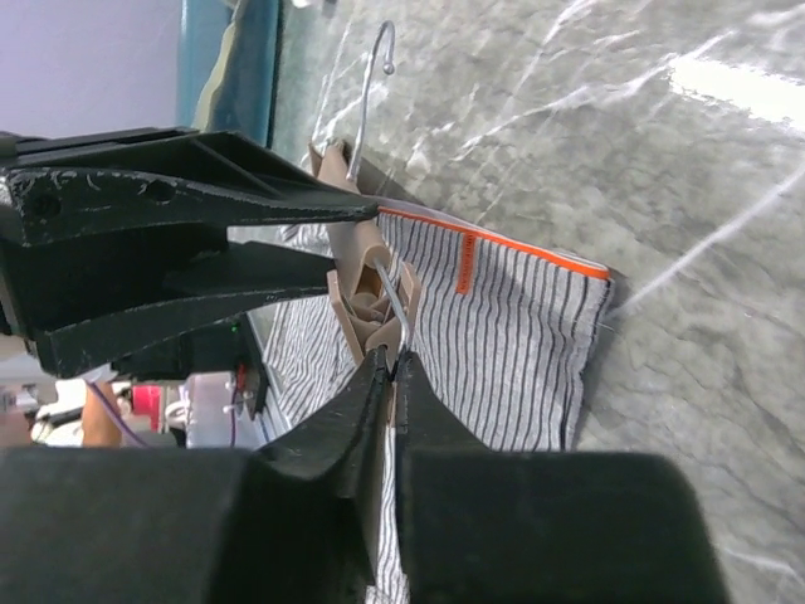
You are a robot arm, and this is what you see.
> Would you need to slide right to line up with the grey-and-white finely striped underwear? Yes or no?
Yes
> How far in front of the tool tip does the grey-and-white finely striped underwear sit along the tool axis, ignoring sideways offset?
Estimated 0.054 metres.
